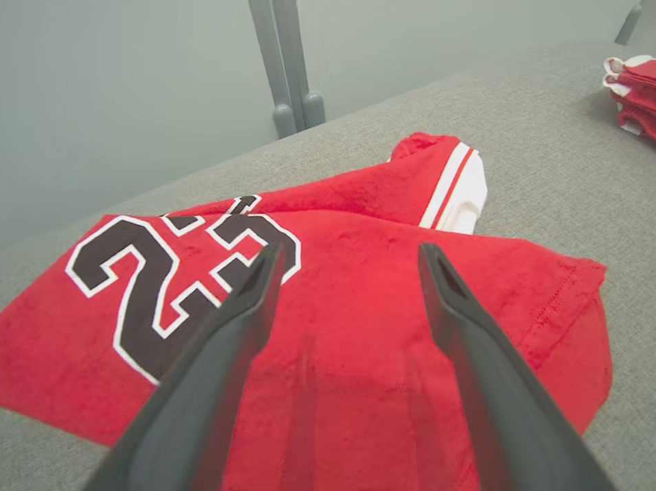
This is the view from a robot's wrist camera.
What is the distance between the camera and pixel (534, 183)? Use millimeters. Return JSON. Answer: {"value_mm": 285}
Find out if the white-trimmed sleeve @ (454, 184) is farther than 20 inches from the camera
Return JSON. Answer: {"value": false}
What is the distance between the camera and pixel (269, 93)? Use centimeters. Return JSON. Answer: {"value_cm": 60.3}
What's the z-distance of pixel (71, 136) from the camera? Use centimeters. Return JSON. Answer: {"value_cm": 50.4}
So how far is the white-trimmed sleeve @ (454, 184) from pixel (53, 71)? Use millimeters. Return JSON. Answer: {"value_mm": 540}
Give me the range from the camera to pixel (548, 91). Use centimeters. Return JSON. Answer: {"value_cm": 37.3}
